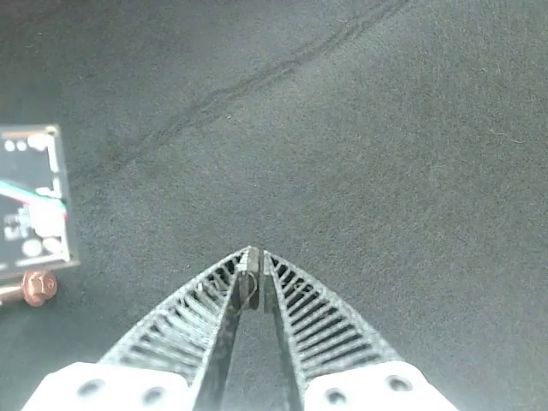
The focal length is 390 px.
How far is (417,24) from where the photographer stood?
1.078ft

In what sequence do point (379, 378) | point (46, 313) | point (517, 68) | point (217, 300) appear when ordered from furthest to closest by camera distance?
point (517, 68) → point (46, 313) → point (217, 300) → point (379, 378)

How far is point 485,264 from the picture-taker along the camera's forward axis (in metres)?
0.246

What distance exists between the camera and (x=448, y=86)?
30.4 centimetres

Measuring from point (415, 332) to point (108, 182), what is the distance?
211 millimetres

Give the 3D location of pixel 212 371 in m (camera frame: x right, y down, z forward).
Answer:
(-0.013, 0.039, 0.089)

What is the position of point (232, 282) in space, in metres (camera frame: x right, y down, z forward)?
(-0.011, 0.025, 0.116)

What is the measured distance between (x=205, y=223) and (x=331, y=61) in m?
0.165

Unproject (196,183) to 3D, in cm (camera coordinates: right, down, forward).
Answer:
(-5.0, -1.1, 25.8)

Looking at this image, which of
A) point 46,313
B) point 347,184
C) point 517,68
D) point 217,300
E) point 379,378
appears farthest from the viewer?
point 517,68

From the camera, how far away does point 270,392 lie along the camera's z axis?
21.1cm

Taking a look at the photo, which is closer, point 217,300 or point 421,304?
point 217,300

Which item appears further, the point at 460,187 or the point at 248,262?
the point at 460,187

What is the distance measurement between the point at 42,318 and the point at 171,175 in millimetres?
111

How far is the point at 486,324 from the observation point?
23.1cm

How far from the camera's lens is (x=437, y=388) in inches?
8.46

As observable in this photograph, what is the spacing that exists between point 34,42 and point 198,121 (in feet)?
0.470

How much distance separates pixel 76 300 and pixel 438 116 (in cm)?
27.4

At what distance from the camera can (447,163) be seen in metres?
0.275

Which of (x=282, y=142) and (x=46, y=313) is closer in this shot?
(x=46, y=313)

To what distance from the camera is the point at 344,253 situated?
0.245 meters

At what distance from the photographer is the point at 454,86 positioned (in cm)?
30.4

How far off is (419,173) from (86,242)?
0.222 metres
